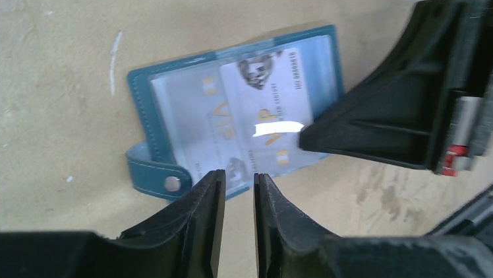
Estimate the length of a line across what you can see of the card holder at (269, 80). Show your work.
Physical span ≈ 9.8 cm
Edges: (220, 50), (251, 184)
Span in pixels = √((251 − 220)² + (184 − 50)²) = 138 px
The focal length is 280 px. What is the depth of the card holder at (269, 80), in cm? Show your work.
Distance = focal length × physical span / span in pixels = 280 × 9.8 / 138 = 19.9 cm
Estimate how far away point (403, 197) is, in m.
0.328
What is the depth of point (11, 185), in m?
0.146
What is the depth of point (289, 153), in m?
0.217
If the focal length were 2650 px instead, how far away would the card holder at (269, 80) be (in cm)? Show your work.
Distance = focal length × physical span / span in pixels = 2650 × 9.8 / 138 = 188.2 cm
